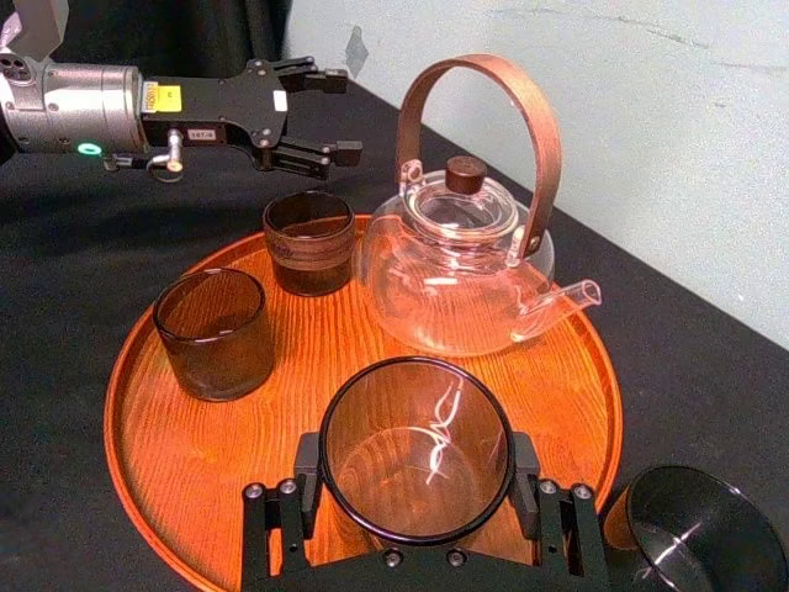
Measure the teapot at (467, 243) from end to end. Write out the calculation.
Actual size ≈ 18.3 cm
Edges: (423, 72), (495, 350)
Size in the image = sqrt((495 - 423)^2 + (350 - 72)^2) = 287 px
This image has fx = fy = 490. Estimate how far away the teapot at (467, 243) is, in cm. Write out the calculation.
Distance = focal length * actual size / size in the image = 490 * 18.3 / 287 = 31.2 cm
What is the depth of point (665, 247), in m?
0.44
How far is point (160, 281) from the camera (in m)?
0.40
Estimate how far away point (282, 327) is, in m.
0.36
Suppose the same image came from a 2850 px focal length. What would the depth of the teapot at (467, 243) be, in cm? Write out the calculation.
Distance = focal length * actual size / size in the image = 2850 * 18.3 / 287 = 181.7 cm
